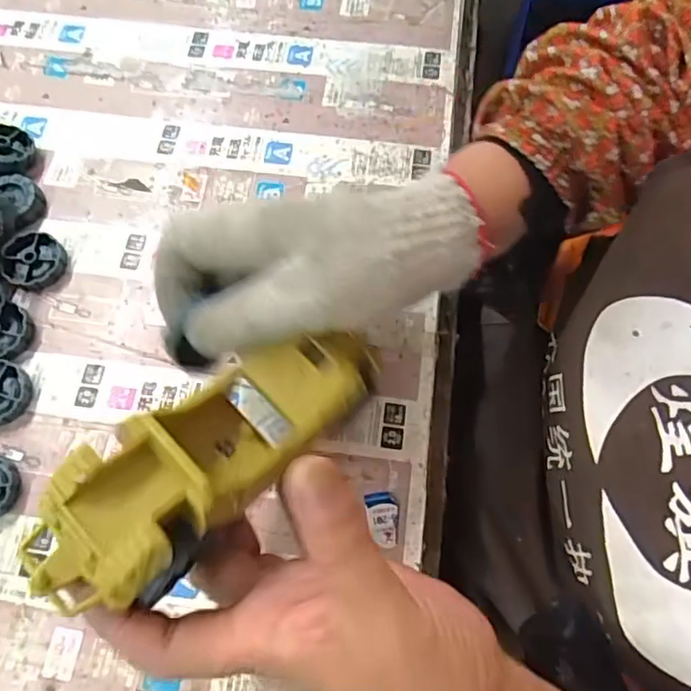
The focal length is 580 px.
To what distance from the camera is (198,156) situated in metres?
0.424

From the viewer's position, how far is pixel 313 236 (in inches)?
10.29

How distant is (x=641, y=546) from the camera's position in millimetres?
268

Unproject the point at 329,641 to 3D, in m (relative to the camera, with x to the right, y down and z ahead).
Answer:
(-0.005, 0.103, 0.215)

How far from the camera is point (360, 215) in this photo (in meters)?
0.266

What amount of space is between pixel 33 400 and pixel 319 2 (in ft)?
1.233

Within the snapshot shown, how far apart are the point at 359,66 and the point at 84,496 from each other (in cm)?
36.9

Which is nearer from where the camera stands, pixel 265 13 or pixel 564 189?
pixel 564 189

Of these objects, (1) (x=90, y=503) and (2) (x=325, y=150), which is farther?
(2) (x=325, y=150)

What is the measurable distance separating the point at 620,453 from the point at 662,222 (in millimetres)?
114

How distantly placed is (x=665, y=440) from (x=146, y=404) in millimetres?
287

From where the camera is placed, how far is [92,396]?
369mm

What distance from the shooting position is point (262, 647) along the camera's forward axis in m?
0.223

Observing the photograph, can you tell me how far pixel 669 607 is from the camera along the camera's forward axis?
0.247 meters

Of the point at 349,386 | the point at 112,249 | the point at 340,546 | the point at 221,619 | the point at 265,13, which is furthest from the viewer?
the point at 265,13

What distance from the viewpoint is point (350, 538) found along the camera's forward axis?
0.210 meters

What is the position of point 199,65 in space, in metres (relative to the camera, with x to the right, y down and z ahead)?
(-0.117, -0.225, 0.447)

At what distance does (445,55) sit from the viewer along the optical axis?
1.462ft

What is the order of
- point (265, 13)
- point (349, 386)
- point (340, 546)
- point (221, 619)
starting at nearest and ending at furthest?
1. point (340, 546)
2. point (221, 619)
3. point (349, 386)
4. point (265, 13)

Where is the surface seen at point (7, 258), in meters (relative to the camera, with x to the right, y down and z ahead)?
(-0.225, -0.060, 0.387)

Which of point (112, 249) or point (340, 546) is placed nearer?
point (340, 546)

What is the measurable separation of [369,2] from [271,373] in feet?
1.136

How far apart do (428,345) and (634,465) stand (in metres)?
0.140
